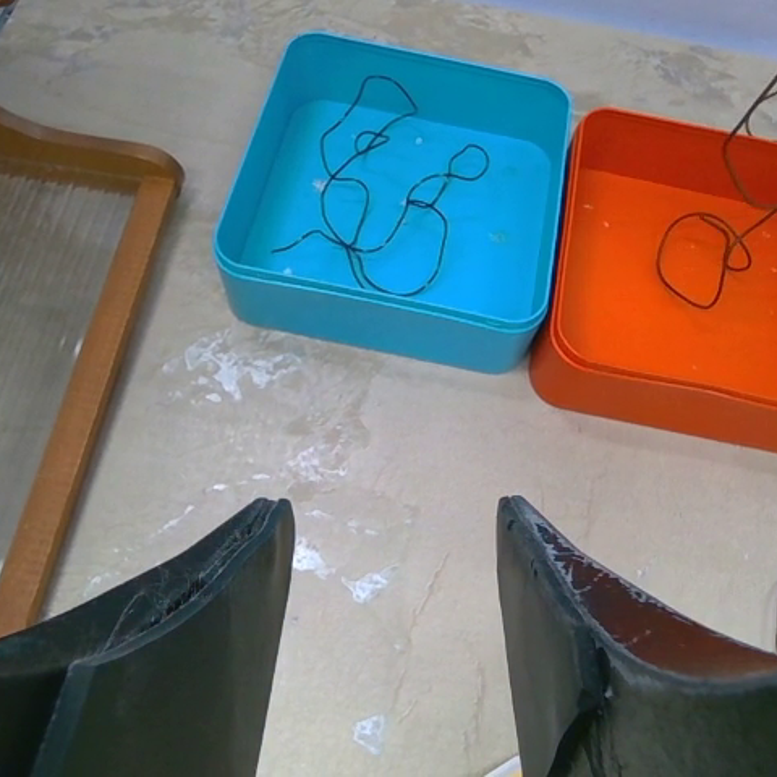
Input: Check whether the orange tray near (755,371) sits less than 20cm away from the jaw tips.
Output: Nope.
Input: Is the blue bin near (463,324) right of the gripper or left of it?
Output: Confirmed: right.
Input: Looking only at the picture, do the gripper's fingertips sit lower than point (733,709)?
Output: Nope.
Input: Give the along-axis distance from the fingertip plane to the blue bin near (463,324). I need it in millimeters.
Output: That'd be 196mm.
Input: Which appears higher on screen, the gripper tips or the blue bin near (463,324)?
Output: In the picture, the blue bin near (463,324) appears higher than the gripper tips.
